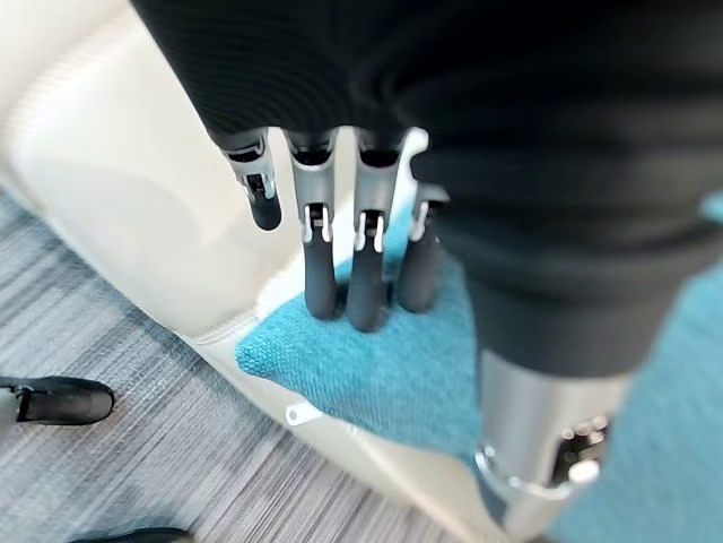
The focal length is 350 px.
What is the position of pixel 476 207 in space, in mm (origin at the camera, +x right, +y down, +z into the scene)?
(19, -15, 64)

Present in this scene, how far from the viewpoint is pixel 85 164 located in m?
0.217

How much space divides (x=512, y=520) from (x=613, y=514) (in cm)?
8.9

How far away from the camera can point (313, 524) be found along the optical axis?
70.1 cm

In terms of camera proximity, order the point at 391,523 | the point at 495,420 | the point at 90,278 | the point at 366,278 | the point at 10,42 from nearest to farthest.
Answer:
1. the point at 495,420
2. the point at 366,278
3. the point at 10,42
4. the point at 90,278
5. the point at 391,523

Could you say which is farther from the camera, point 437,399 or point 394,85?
point 437,399

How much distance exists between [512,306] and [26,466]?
0.695 m

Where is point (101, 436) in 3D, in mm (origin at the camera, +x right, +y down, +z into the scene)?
(-401, 216, 531)

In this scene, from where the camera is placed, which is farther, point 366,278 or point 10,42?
point 10,42

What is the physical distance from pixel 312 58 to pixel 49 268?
24.97 inches

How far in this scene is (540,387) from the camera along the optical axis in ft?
0.241

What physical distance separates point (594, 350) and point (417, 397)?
0.088 metres

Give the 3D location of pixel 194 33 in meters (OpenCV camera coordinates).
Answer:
(-0.031, -0.046, 0.064)

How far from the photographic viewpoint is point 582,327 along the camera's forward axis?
0.064 m

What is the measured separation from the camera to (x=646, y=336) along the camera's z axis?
63 mm

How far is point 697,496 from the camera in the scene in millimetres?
131

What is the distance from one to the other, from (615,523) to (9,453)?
690mm

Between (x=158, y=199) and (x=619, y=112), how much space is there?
0.251 m

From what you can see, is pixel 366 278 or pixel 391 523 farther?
pixel 391 523

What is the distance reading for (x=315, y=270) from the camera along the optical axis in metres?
0.147

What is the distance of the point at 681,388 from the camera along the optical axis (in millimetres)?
139

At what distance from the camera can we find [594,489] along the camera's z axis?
0.476 ft

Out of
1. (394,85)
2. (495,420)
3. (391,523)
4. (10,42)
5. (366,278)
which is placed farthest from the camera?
(391,523)
